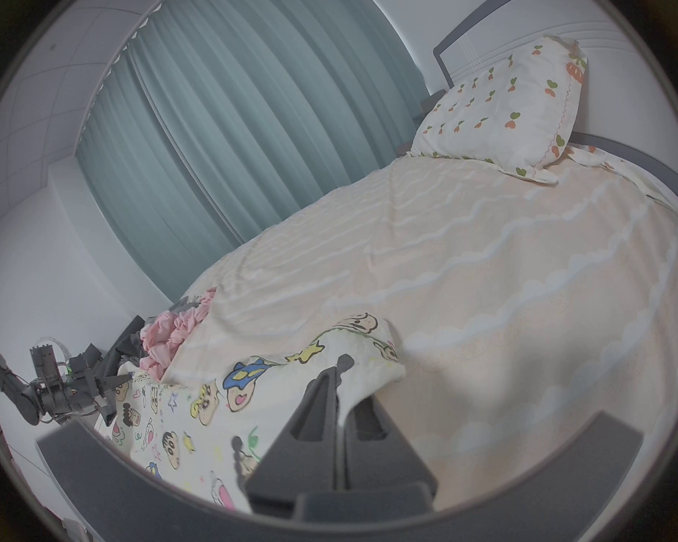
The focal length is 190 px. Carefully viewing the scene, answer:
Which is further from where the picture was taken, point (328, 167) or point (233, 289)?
point (328, 167)

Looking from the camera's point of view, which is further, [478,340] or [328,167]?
[328,167]

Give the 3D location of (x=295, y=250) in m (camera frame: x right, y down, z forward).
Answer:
(-0.112, -0.052, 0.480)

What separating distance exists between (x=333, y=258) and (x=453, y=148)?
1.559ft

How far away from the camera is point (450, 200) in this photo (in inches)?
10.98

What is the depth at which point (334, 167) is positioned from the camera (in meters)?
1.11

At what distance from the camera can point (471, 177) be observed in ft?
1.00

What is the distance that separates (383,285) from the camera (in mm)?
211

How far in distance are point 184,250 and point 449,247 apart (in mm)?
2001

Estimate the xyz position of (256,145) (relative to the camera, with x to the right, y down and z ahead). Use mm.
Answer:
(-534, -819, 1025)

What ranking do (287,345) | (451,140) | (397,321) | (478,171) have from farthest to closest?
(451,140) > (478,171) > (287,345) > (397,321)

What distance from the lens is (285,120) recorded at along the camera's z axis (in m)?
0.94

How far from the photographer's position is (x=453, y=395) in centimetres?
9.6

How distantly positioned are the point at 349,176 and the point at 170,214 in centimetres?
153.2

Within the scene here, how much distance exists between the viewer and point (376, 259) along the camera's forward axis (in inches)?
10.08

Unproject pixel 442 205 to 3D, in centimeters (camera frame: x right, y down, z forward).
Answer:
(17.1, -10.7, 27.9)

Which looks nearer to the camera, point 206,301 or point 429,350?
point 429,350

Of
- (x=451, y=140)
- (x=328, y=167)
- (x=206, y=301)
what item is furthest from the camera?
(x=328, y=167)

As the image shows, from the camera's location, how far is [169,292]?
5.834ft

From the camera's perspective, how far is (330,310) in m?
0.22

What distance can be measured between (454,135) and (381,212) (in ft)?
1.14

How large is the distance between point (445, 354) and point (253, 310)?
319mm

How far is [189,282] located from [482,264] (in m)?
2.28
